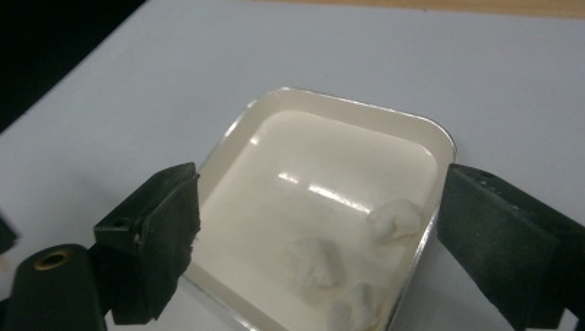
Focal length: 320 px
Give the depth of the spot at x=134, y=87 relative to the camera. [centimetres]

34 centimetres

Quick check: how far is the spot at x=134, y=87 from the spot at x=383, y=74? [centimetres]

27 centimetres

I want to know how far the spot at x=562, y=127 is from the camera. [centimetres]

18 centimetres

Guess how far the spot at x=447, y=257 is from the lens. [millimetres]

163 millimetres

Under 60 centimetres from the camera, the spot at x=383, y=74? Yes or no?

Yes

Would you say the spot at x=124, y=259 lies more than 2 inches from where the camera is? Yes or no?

Yes

